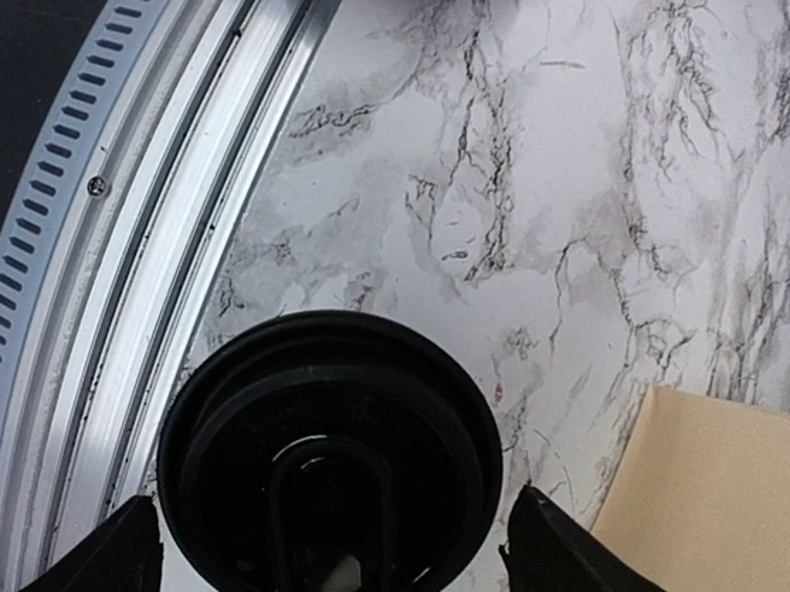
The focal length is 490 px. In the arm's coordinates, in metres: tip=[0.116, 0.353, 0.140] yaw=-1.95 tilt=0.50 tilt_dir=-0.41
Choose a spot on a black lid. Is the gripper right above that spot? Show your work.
Black lid: at (331, 457)
Spot straight below the gripper: (335, 519)
Gap right in the picture ≈ -0.001 m
Gap up in the picture ≈ 0.016 m
Picture right, in the arm's axes = (cos(yaw), sin(yaw)) = (cos(-1.95), sin(-1.95)) = (-0.370, -0.929)
Picture up, in the arm's axes = (-sin(yaw), cos(yaw)) = (0.929, -0.370)
Move = gap right × picture right + gap up × picture up = -0.001 × (-0.370, -0.929) + 0.016 × (0.929, -0.370) = (0.015, -0.005) m
Goal = tip + move = (0.116, 0.353) + (0.015, -0.005) = (0.131, 0.348) m
Length of the move = √(0.015² + (-0.005)²) = 0.016 m
Lined up (within 0.02 m)? 0.016 < 0.02, so yes
